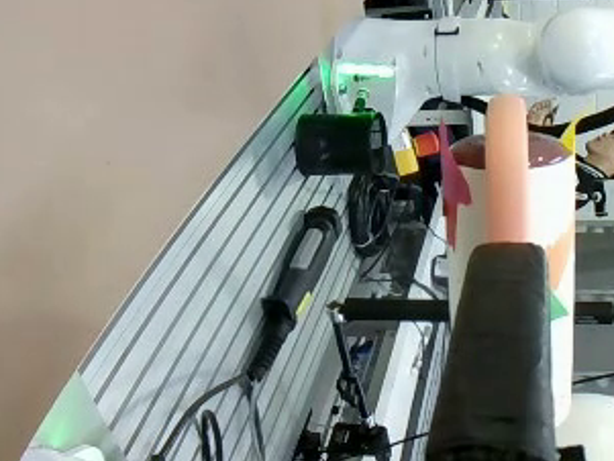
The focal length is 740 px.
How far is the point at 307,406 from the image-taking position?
36.50 inches

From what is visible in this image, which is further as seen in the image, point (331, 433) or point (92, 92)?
point (331, 433)

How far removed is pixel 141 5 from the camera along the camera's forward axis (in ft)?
1.107

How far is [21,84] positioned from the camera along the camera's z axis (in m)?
0.263

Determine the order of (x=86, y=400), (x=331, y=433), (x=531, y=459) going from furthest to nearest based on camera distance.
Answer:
(x=331, y=433)
(x=86, y=400)
(x=531, y=459)

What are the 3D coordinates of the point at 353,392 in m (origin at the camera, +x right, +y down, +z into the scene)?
(0.061, 0.222, 0.997)

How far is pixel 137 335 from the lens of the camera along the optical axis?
580mm

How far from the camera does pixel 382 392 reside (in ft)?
3.411

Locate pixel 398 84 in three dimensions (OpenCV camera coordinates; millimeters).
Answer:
(125, -205, 1019)

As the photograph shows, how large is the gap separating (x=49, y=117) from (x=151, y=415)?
1.208 feet

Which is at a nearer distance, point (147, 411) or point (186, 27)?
point (186, 27)

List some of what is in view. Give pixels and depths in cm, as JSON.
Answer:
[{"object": "white cylindrical bottle", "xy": [541, 196], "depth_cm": 19.3}]

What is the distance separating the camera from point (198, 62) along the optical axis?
39.4 centimetres

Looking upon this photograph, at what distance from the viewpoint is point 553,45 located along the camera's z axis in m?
0.911

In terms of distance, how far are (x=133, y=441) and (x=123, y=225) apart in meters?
0.290

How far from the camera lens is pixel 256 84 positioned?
46.7 cm

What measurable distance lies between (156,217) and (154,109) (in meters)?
0.052

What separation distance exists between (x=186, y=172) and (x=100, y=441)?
0.236m
